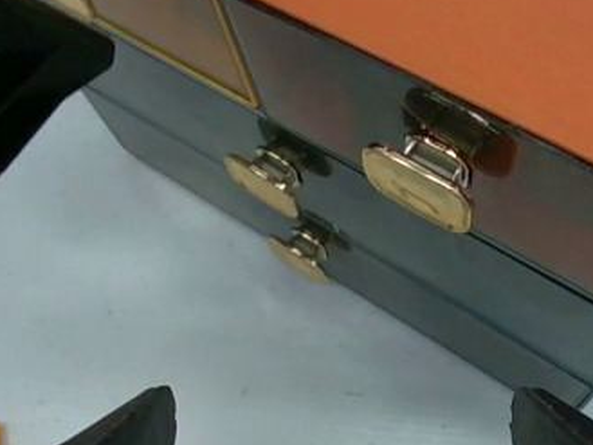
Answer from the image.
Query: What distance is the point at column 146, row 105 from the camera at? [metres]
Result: 0.38 metres
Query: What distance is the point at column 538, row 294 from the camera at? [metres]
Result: 0.25 metres
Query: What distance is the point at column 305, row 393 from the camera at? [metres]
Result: 0.39 metres
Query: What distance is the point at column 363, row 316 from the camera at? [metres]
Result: 0.41 metres
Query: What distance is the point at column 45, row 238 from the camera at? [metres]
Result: 0.47 metres
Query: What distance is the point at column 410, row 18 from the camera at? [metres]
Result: 0.21 metres
